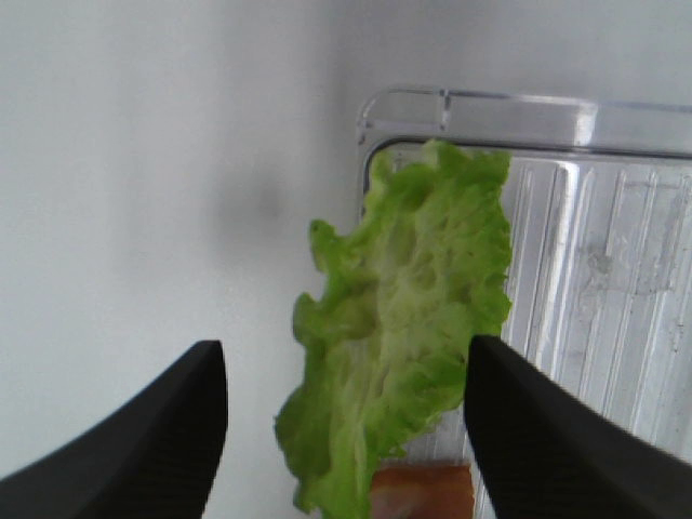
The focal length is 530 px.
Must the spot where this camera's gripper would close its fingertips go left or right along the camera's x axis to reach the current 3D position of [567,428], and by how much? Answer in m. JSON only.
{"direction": "right", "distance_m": 0.033}

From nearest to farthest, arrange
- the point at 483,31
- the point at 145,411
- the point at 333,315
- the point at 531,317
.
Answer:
the point at 145,411, the point at 333,315, the point at 483,31, the point at 531,317

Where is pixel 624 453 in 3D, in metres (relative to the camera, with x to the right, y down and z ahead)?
(0.038, 0.030, 0.073)

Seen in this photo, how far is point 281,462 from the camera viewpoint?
0.201 meters

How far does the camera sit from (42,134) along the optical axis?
16.8 centimetres

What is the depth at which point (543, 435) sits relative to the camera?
0.082m

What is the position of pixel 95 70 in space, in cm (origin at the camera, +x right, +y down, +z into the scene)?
(-7.6, -5.1, 16.5)

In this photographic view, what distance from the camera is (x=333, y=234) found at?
0.108m

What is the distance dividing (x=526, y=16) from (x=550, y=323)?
10.6 cm

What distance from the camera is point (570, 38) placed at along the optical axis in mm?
173

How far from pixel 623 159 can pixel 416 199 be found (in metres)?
0.094

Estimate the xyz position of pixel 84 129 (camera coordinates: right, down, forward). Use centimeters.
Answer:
(-8.1, -3.3, 16.8)

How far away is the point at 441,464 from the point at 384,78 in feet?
0.472

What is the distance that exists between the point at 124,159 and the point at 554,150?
0.141m

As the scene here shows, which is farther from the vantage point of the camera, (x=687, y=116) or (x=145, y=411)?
(x=687, y=116)

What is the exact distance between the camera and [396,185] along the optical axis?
0.119m

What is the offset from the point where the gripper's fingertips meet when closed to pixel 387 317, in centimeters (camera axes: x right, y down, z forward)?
(1.2, -0.9, 2.7)

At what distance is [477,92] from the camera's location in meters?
0.174

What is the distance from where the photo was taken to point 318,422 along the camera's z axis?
0.107 metres

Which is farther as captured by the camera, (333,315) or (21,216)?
(21,216)

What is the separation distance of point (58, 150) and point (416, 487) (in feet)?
0.563

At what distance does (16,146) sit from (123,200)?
0.035m

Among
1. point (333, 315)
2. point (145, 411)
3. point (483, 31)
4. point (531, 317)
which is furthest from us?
point (531, 317)

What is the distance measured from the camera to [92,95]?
0.166 meters

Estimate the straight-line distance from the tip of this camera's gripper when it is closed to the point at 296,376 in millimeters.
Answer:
77

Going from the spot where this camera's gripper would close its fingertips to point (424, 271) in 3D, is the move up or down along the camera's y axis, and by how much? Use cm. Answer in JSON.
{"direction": "up", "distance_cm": 2.1}

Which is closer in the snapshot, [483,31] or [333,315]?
[333,315]
